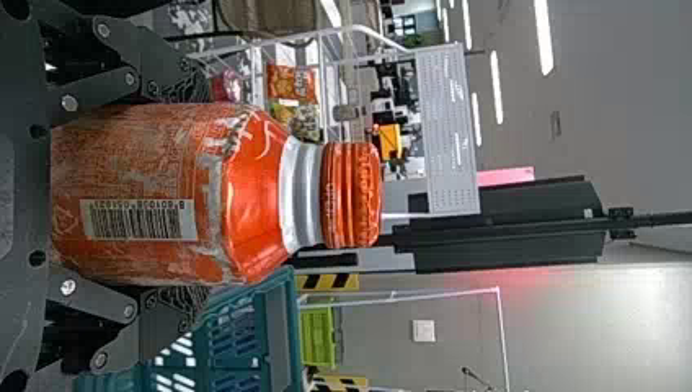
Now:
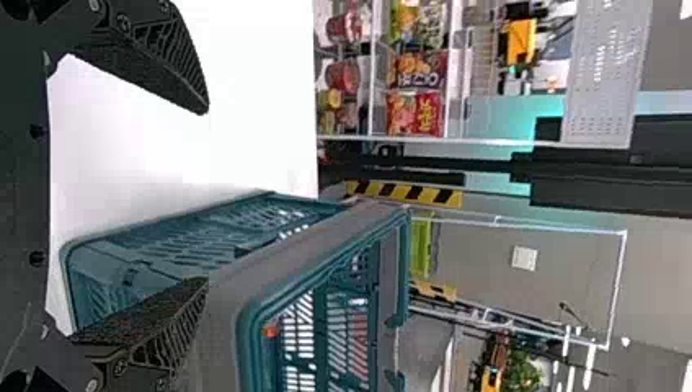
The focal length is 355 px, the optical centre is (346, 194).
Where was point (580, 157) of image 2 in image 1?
[447, 224]
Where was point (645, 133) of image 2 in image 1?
[490, 199]
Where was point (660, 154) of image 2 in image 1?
[502, 215]
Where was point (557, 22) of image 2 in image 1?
[415, 126]
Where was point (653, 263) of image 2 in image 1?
[525, 314]
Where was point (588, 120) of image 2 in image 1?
[446, 192]
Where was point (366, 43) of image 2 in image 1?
hidden
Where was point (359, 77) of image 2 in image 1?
hidden
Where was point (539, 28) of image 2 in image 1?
[403, 131]
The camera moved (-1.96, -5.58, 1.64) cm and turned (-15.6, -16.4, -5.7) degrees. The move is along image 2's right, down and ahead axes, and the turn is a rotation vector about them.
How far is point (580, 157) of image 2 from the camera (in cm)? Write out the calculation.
In image 1: (447, 224)
Lens distortion: small
Corrected for the turn = (447, 224) rotated by (15.6, 16.4, 5.7) degrees = (574, 141)
Parallax in y = 141 - 157 = -16 px
Pixels from centre = 141 - 194 = -53 px
Depth = (focal length * move down - pixels from centre * move ahead) / parallax = (355 * (-5.58) - (-53) * 1.64) / (-16) = (-1980.9 - (-86.92)) / (-16) = -1893.98 / (-16) = 118.4 cm
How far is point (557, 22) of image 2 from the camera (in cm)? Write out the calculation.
In image 1: (415, 126)
Lens distortion: small
Corrected for the turn = (415, 126) rotated by (15.6, 16.4, 5.7) degrees = (558, 17)
Parallax in y = 17 - 22 = -5 px, too small to triangulate
Depth: about 659.6 cm
